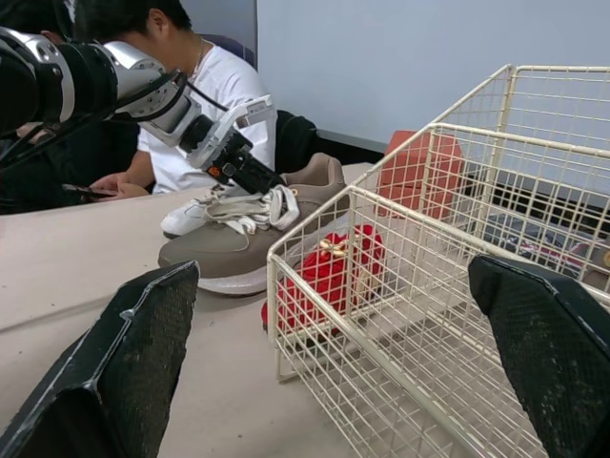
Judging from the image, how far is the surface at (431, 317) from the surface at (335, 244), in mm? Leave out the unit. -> 108
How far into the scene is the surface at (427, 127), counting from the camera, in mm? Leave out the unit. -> 272
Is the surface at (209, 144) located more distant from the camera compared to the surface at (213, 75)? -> No
